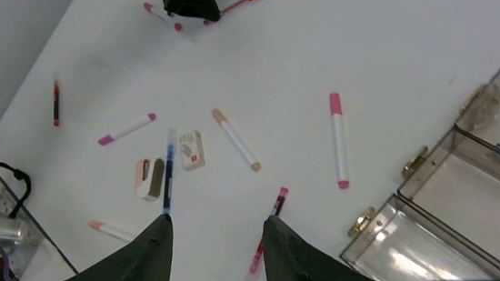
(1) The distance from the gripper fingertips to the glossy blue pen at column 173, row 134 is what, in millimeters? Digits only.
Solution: 432
